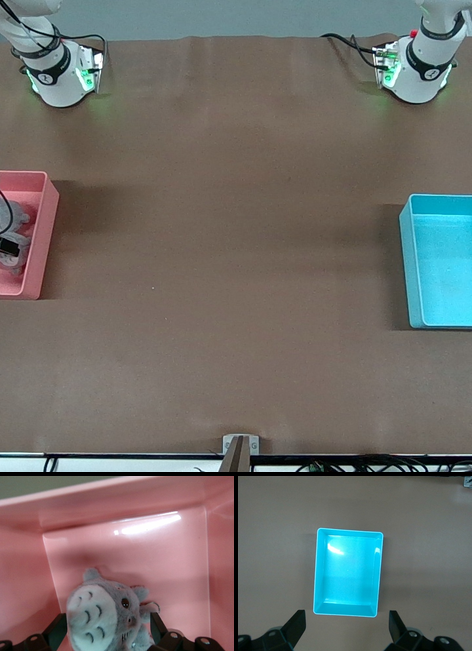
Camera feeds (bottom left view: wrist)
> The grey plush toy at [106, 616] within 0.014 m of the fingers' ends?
no
